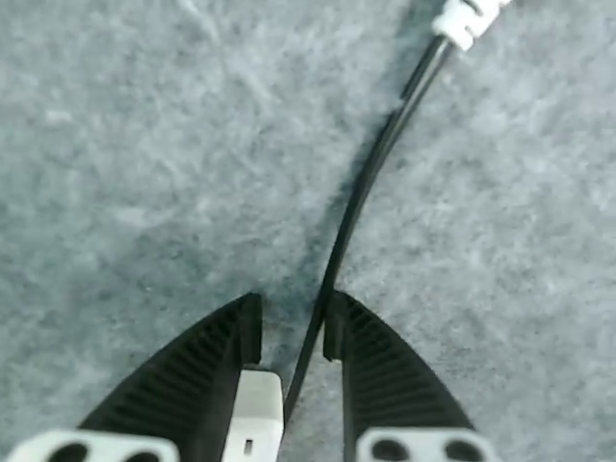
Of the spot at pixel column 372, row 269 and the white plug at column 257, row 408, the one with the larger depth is the white plug at column 257, row 408.
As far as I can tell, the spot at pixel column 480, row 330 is 15 centimetres from the camera.
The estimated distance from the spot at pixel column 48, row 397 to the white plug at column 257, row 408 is 9 centimetres.
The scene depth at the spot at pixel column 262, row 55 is 11 centimetres.
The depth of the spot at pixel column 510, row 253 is 14 centimetres.
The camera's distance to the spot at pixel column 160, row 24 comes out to 11 centimetres.
